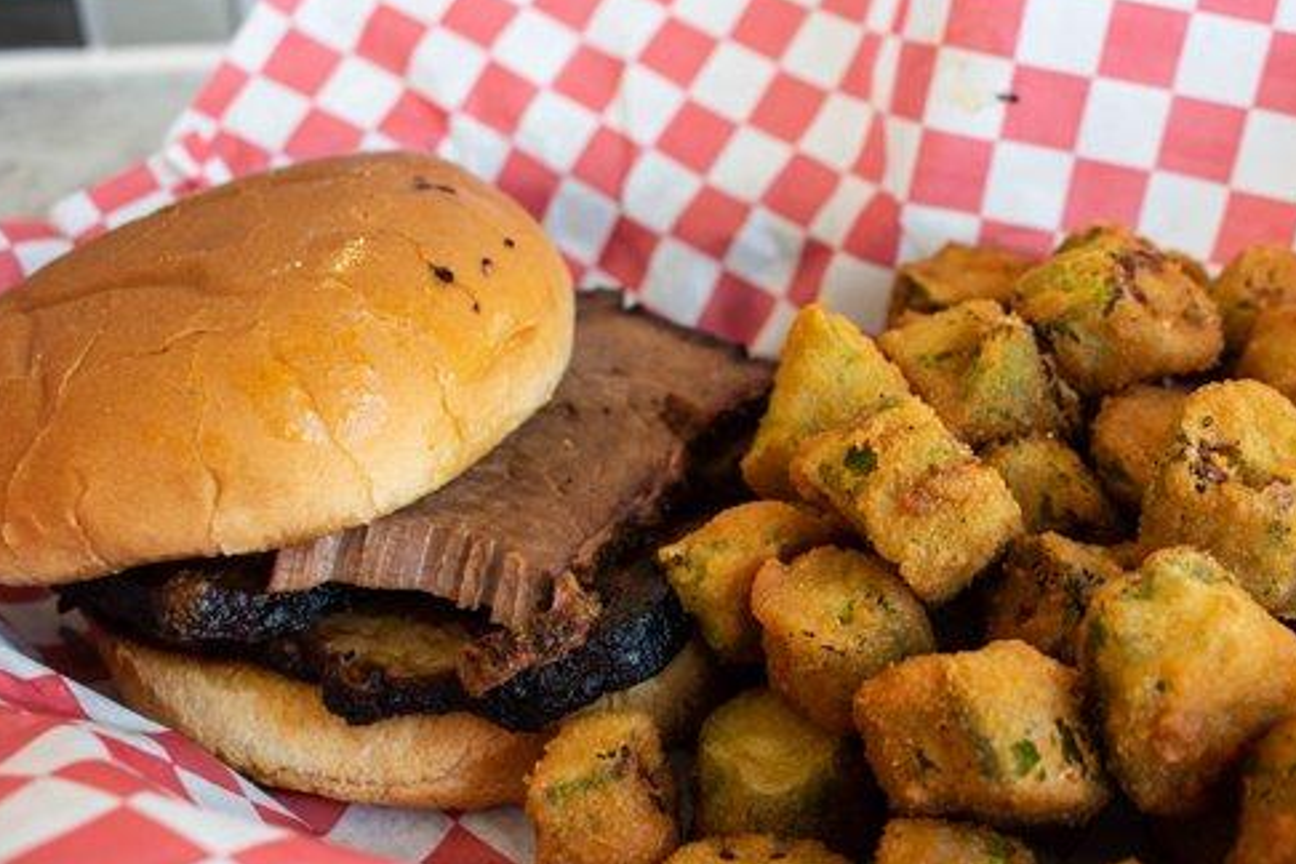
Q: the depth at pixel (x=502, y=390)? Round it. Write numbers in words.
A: forty-one centimetres
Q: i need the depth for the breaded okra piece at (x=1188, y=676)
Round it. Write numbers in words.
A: thirty-four centimetres
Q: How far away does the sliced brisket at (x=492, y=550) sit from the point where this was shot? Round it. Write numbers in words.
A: forty centimetres
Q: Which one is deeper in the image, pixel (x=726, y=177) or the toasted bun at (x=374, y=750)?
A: pixel (x=726, y=177)
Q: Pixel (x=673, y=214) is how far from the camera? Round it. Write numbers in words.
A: fifty-five centimetres
